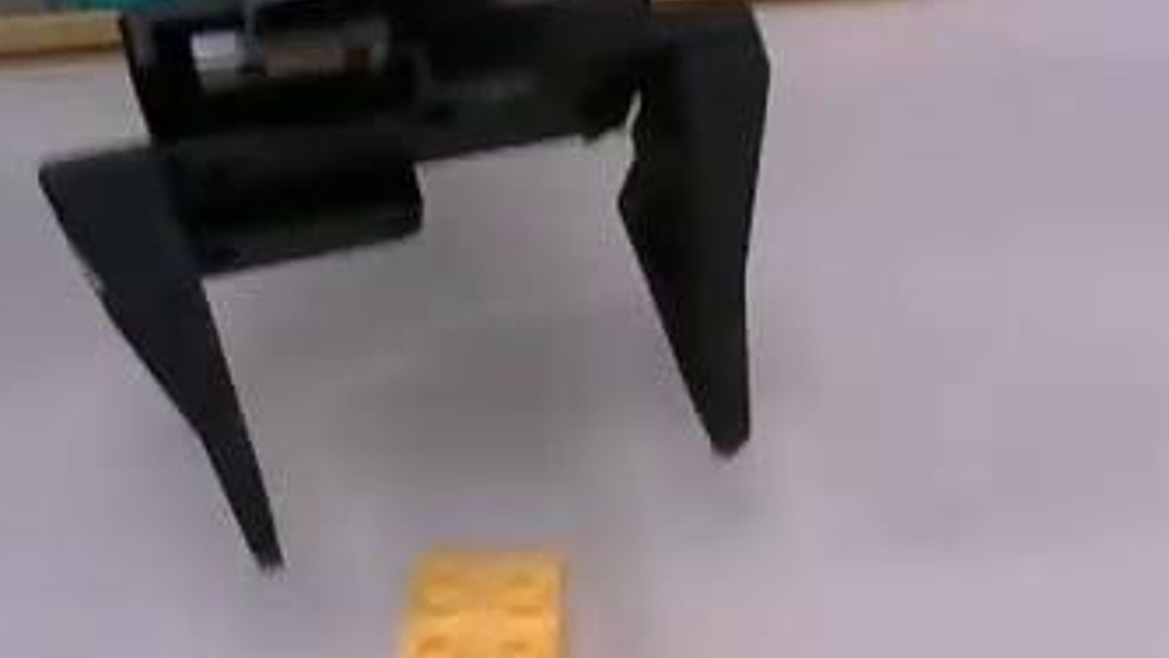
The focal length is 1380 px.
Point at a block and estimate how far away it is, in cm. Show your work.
Location: (481, 645)
Edge pixels: (400, 649), (561, 649)
Apparent size = 561 − 400 = 161 px
Real size ≈ 3.2 cm
Distance from the camera = focal length × real size ÷ apparent size = 1380 × 3.2 ÷ 161 = 27.4 cm
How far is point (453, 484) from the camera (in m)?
0.326
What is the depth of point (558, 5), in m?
0.262
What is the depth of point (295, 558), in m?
0.309
